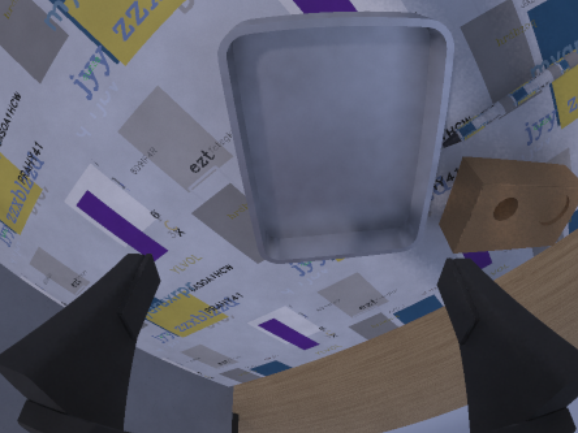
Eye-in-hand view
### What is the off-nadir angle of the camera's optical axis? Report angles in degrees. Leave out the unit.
41

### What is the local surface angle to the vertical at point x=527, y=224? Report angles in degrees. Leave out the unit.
90

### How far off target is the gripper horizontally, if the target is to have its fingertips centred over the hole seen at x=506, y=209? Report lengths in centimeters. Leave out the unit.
19.0

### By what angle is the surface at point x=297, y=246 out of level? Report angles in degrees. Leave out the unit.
90

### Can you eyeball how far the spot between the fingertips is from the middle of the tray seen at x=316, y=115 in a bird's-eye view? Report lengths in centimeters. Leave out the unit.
5.6

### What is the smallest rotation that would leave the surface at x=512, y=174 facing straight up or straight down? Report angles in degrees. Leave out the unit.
90

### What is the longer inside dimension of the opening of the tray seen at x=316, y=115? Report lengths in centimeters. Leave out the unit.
17.3

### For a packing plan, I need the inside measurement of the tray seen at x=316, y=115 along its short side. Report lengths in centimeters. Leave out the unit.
12.3

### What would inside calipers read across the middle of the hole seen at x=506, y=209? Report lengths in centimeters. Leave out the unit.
2.5

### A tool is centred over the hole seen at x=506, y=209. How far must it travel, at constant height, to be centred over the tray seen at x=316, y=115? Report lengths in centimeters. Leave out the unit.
14.2

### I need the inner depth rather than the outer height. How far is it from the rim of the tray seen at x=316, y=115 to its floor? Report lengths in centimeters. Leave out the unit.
2.5

